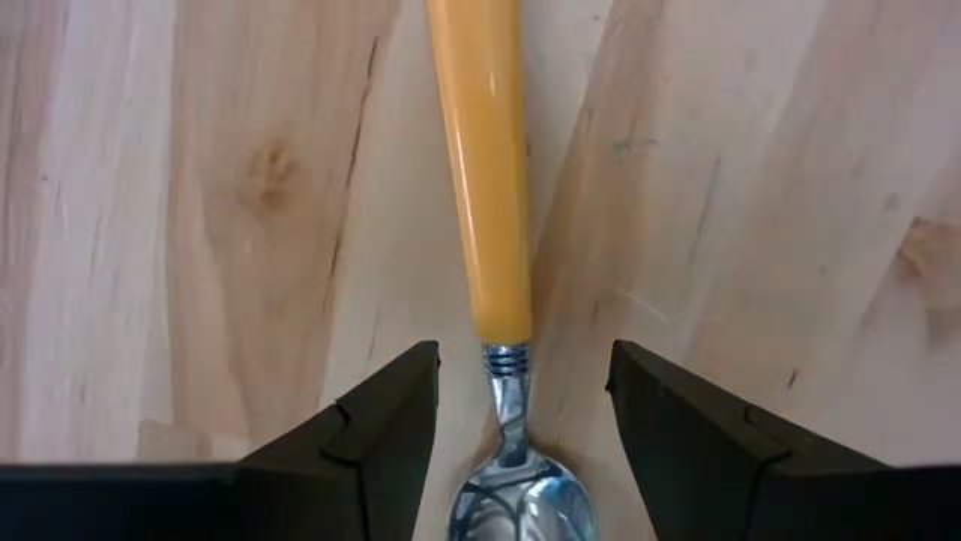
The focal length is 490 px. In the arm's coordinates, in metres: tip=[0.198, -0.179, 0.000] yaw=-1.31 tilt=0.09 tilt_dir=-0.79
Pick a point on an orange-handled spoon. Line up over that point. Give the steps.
Orange-handled spoon: at (484, 196)
Going straight down, the gripper lands at: (526, 351)
Gap right in the image ≈ -0.010 m
Gap up in the image ≈ 0.036 m
Image right, in the arm's axes = (cos(yaw), sin(yaw)) = (cos(-1.31), sin(-1.31)) = (0.258, -0.966)
Image up, in the arm's axes = (-sin(yaw), cos(yaw)) = (0.966, 0.258)
Move = gap right × image right + gap up × image up = -0.010 × (0.258, -0.966) + 0.036 × (0.966, 0.258) = (0.032, 0.019) m
Goal = tip + move = (0.198, -0.179) + (0.032, 0.019) = (0.230, -0.160) m
Length of the move = √(0.032² + 0.019²) = 0.037 m
Lined up before the move (within 0.02 m)? 0.037 ≥ 0.02, so no
